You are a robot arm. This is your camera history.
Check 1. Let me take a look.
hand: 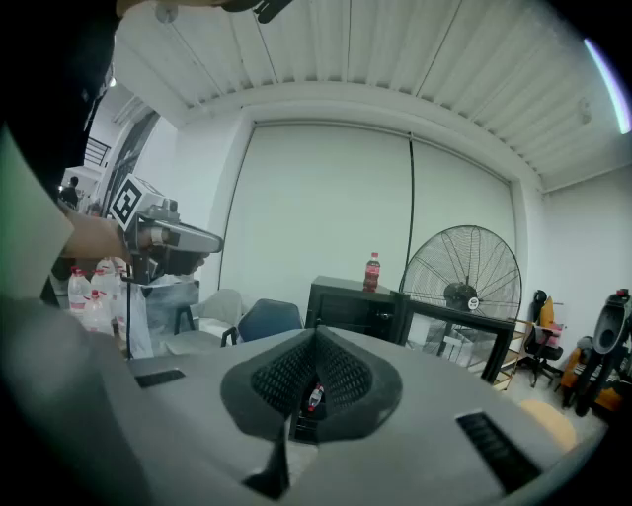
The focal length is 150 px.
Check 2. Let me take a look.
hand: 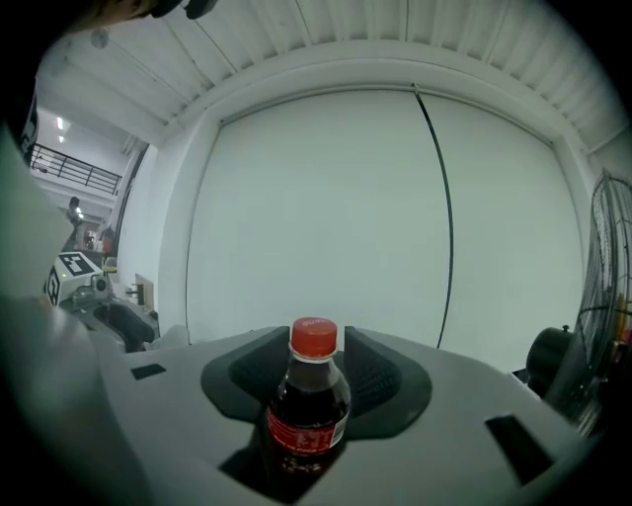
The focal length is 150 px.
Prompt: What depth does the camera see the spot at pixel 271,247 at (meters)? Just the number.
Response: 0.78

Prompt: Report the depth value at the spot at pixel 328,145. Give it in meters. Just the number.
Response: 0.75

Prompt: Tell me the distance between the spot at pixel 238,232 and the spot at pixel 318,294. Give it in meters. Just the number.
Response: 0.60

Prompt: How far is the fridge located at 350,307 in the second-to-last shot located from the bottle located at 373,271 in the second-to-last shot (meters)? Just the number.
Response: 0.20

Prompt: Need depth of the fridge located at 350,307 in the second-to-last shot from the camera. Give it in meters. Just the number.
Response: 0.64

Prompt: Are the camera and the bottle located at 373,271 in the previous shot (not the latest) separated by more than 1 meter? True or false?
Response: False.

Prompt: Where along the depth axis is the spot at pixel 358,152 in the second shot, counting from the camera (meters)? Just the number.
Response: 0.71

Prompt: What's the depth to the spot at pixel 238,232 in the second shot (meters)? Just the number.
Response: 0.85

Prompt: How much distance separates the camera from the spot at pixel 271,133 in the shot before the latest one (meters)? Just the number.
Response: 1.33

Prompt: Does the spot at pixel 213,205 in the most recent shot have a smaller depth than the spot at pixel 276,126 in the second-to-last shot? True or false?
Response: True.

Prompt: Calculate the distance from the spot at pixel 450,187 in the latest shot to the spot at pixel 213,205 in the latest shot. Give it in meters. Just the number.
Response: 1.48

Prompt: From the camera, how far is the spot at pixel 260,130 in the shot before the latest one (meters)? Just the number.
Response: 1.35

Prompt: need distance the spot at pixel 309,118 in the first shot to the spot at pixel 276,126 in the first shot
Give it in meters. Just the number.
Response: 0.38

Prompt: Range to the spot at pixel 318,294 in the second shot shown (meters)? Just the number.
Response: 0.69

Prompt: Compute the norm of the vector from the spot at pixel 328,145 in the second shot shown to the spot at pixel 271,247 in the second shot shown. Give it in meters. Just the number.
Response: 0.67

